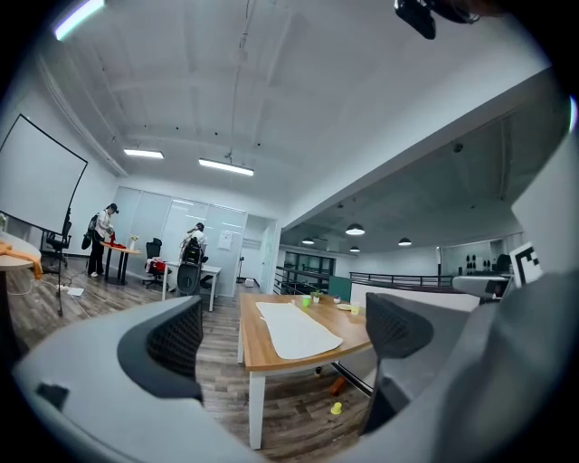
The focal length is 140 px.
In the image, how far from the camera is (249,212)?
3959mm

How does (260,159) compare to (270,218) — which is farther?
(270,218)

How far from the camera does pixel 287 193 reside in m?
4.477

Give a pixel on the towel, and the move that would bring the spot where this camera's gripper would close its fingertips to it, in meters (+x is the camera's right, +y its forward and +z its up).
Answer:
(295, 327), offset (0.030, 0.525, -0.471)

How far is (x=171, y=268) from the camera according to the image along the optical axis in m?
2.792

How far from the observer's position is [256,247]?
5976 millimetres

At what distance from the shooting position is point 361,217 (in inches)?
201.34

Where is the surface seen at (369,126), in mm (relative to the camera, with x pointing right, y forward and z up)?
(1098, 1408, 1408)

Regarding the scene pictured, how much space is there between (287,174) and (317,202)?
194.1 centimetres

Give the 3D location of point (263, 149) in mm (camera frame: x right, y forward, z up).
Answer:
(-640, 3218, 2105)

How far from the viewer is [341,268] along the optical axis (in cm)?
680.3

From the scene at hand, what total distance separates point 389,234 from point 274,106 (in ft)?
21.240

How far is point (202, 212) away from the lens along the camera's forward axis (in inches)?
137.77

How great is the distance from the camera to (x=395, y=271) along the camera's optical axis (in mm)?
4959

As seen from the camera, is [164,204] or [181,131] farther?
[164,204]

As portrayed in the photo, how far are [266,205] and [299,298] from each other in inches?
131.37

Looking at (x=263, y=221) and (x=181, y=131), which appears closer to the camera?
(x=181, y=131)

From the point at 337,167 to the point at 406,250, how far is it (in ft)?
17.790
